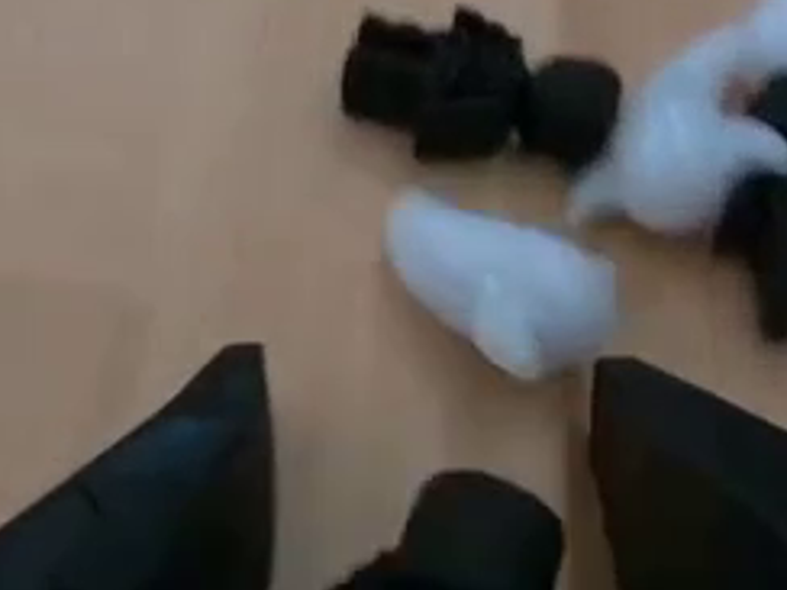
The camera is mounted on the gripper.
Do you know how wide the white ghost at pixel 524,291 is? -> Roughly 1.4 centimeters.
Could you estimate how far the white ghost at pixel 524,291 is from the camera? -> Roughly 11.0 centimeters.
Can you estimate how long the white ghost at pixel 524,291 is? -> Roughly 2.6 centimeters.
